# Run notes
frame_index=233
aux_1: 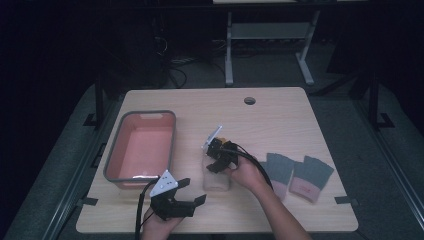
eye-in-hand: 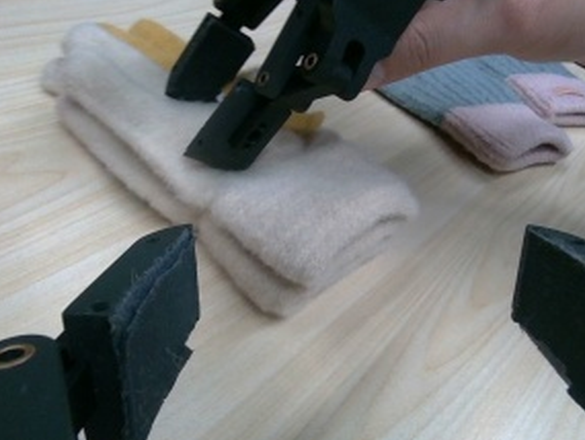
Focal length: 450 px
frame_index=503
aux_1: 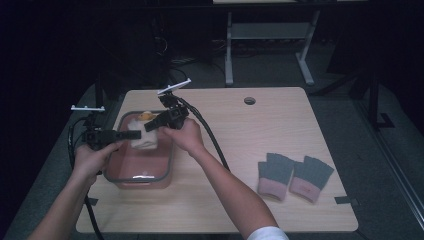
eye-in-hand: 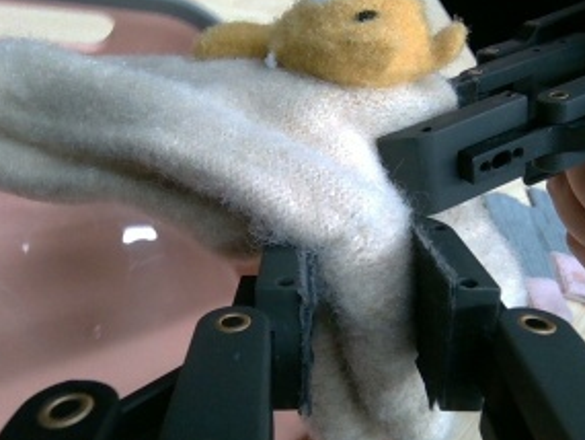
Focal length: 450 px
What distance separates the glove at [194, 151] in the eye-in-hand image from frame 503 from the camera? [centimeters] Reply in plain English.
It's about 9.1 cm away.
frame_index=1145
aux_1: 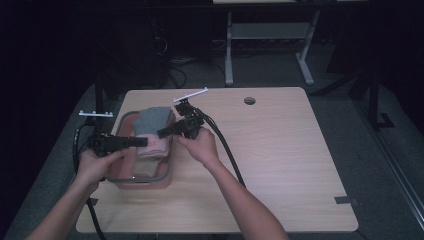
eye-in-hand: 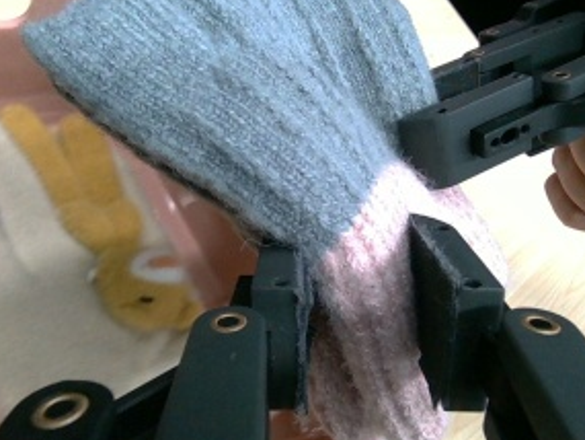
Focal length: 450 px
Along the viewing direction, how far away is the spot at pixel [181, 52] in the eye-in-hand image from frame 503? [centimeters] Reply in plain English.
Roughly 25.5 cm.
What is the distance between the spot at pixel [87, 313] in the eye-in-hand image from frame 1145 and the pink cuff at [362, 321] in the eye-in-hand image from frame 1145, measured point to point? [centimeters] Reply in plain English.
13.6 cm
